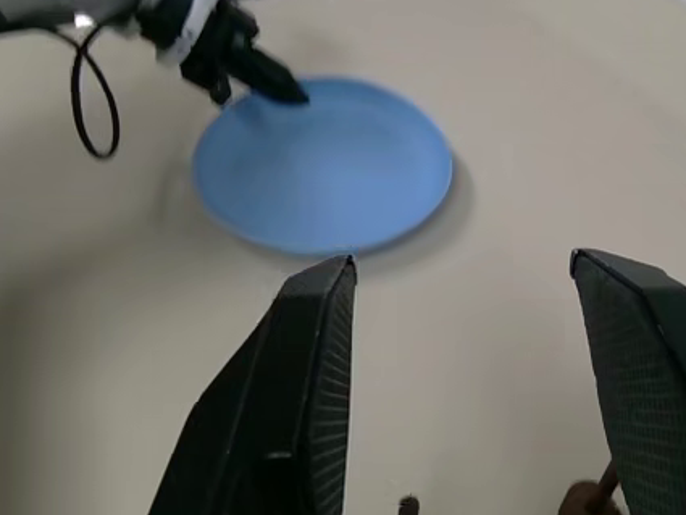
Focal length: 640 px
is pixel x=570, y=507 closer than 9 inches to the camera No
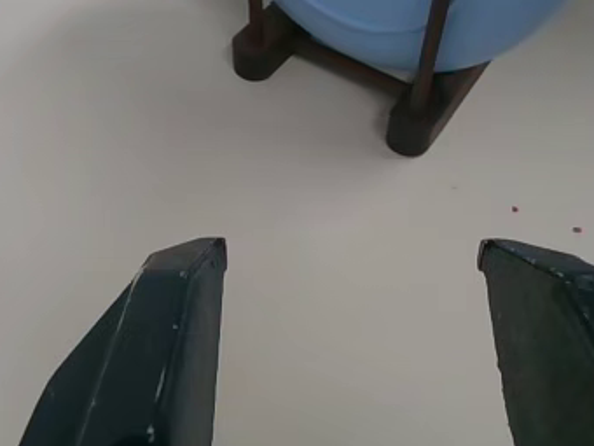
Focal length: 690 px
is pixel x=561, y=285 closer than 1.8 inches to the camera No
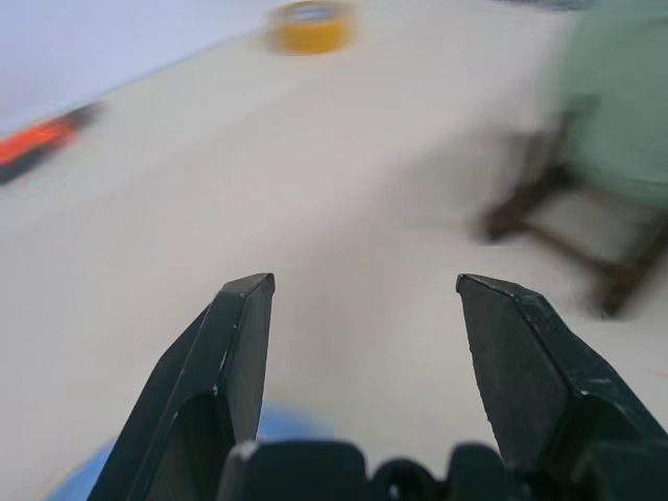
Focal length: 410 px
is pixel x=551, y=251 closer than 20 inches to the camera Yes
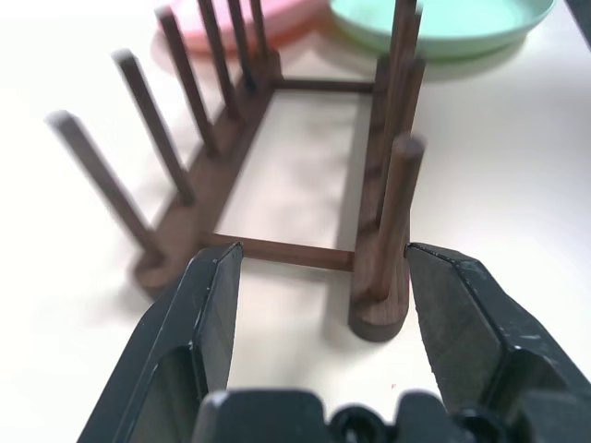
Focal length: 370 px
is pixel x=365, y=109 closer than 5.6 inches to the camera No
